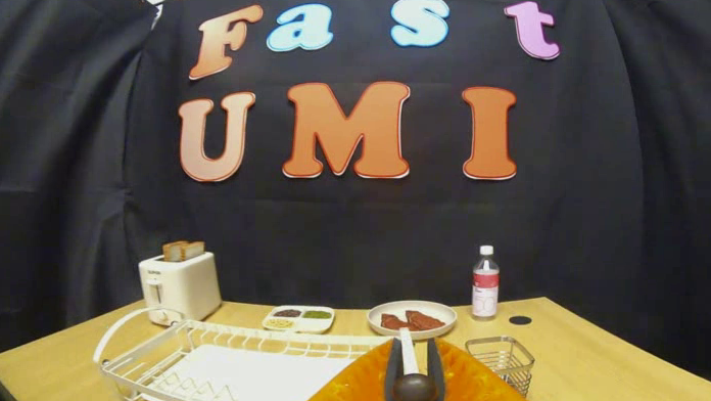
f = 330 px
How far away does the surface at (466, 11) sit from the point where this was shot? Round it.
That's 35 in.
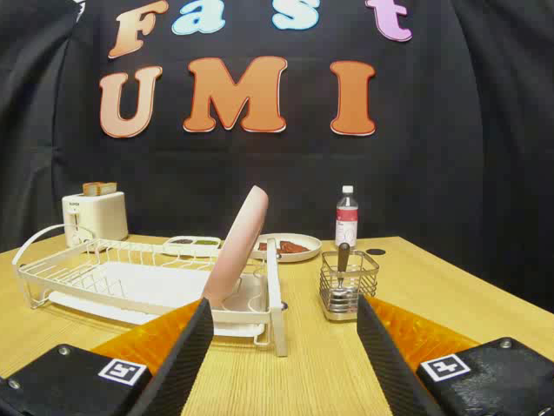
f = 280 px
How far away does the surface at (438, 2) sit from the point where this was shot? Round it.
That's 30 in.
